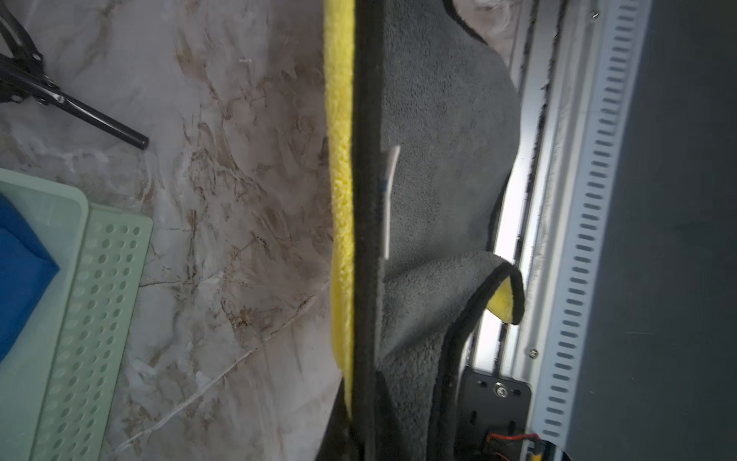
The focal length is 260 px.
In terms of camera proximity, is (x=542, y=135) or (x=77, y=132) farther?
(x=77, y=132)

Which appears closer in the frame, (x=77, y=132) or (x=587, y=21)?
(x=587, y=21)

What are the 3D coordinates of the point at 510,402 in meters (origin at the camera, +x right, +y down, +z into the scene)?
(0.151, 0.160, 0.266)

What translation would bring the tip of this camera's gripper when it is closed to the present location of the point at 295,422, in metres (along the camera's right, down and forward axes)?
(-0.077, 0.142, 0.191)

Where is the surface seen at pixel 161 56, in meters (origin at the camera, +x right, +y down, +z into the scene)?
(-0.246, -0.205, 0.311)

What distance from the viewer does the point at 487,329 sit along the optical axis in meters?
0.28

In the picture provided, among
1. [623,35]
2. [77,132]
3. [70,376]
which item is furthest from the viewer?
[77,132]

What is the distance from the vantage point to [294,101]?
0.983 feet

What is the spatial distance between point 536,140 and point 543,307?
0.561ft

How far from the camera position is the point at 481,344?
27.9cm

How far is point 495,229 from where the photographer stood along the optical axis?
283 mm

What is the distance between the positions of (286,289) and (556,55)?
1.271 feet

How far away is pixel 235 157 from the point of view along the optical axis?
0.30 metres

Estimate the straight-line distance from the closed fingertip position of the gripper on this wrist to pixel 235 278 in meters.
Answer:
0.25

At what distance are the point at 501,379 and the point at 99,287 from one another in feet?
1.36

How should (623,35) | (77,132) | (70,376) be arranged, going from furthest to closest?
(77,132)
(623,35)
(70,376)

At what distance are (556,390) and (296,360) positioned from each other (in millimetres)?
280

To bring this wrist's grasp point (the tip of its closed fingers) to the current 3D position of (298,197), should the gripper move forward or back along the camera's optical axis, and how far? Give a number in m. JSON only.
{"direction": "forward", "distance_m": 0.200}

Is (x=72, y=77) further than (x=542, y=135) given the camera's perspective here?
Yes

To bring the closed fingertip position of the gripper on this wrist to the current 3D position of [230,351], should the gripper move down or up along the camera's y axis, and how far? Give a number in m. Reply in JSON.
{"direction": "down", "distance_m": 0.071}

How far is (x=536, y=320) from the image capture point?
27.6 cm

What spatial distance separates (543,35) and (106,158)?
1.725 feet

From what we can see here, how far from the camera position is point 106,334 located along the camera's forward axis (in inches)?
10.63

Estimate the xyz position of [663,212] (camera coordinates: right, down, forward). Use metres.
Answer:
(0.316, -0.025, 0.272)

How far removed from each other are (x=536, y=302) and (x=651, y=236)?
0.444ft

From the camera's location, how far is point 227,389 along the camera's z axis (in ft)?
0.96

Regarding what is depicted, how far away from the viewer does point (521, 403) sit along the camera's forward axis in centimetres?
26.6
